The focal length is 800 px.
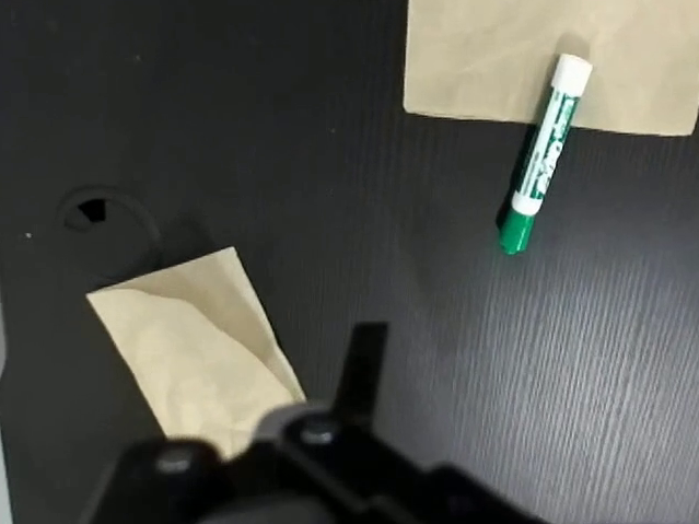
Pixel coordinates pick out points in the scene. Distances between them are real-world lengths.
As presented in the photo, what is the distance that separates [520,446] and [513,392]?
0.04m

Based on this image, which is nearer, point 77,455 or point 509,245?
point 509,245

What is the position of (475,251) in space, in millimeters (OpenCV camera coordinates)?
(78, -7, 488)

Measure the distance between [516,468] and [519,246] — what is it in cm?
17.4

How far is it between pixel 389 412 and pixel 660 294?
19.6 cm

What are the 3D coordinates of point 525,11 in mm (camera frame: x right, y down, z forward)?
(95, -135, 424)

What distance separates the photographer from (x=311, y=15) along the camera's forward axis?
44.9 cm

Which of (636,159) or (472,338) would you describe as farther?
(472,338)

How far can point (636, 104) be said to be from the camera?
433 mm

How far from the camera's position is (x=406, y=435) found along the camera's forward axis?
553 millimetres

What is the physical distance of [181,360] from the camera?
54.9 centimetres

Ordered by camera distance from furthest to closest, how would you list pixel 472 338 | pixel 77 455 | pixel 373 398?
pixel 77 455, pixel 472 338, pixel 373 398

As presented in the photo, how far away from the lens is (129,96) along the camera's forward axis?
0.49 meters

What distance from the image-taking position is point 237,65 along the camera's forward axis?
0.47 metres

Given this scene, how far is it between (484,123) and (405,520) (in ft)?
1.27

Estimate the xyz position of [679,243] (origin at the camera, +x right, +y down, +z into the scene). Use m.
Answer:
(0.199, -0.011, 0.463)

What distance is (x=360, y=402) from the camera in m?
0.13

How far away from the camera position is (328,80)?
1.517 ft

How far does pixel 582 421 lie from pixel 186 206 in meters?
0.29

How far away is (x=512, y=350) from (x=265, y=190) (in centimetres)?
18.6

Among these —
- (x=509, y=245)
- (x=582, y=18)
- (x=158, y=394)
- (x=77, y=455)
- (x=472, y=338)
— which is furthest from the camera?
(x=77, y=455)

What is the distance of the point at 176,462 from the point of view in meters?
0.11

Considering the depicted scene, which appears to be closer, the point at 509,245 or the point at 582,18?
the point at 582,18
